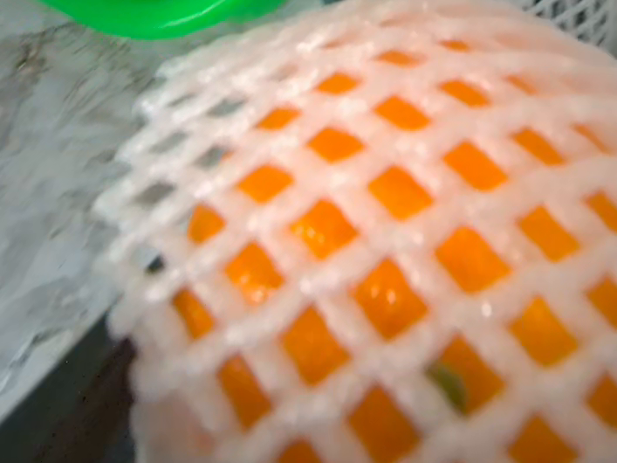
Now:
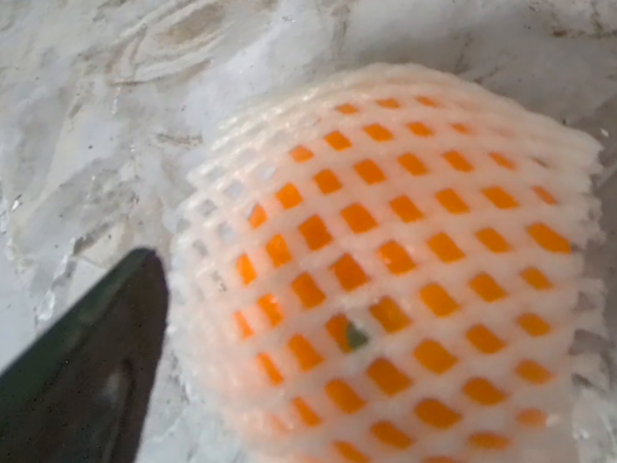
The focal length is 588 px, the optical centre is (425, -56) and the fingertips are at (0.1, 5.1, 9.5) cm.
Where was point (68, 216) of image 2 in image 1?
[33, 314]
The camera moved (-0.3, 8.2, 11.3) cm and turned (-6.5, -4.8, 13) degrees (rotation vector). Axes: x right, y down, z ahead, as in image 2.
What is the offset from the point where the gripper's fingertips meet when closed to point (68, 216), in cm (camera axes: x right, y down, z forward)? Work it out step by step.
Same point in image 1: (33, 314)
Lens distortion: small, but non-square pixels can throw off triangulation
Depth by eye ≈ 20.3 cm
Right of the camera ≈ -12.4 cm
Down from the camera ≈ 8.8 cm
From the fingertips = (right, down, depth) - fingertips = (-12.4, 8.8, 20.3) - (0.1, 5.1, 9.5) = (-12.5, 3.7, 10.8) cm
Would the fingertips close on that exact spot? no
